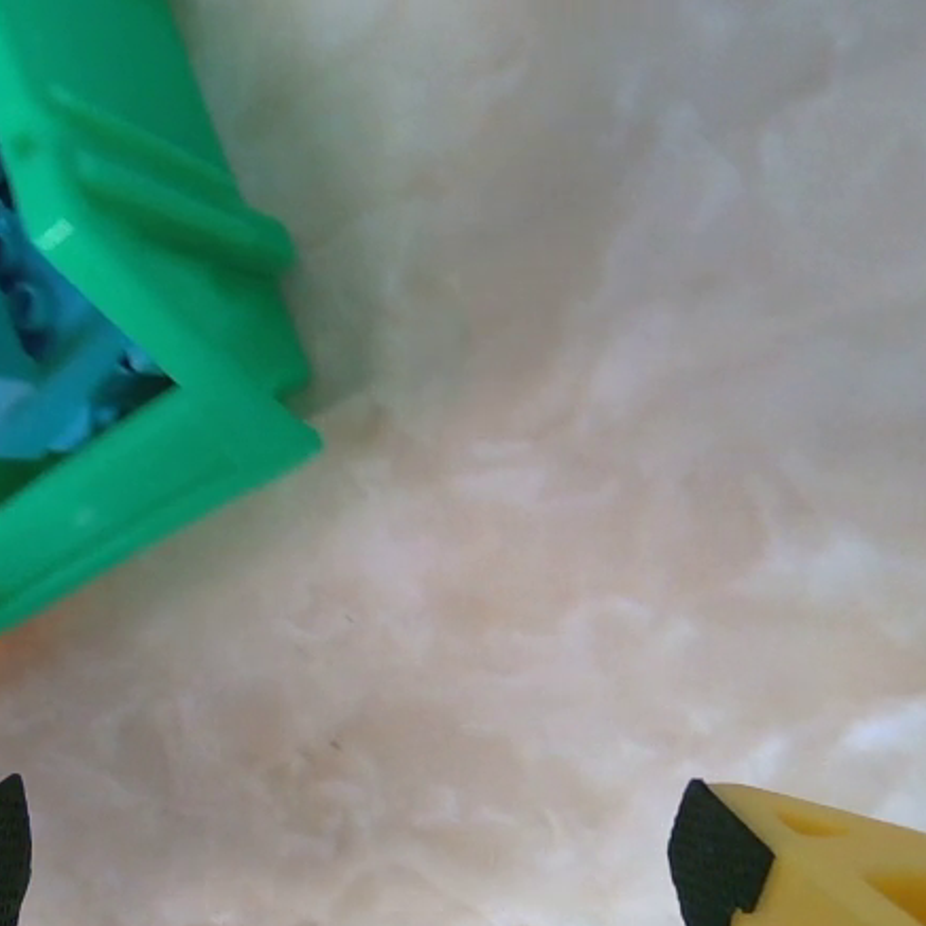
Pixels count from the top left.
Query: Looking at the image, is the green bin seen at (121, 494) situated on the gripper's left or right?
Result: left
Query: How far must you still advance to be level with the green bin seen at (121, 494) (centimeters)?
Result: 10.0 cm
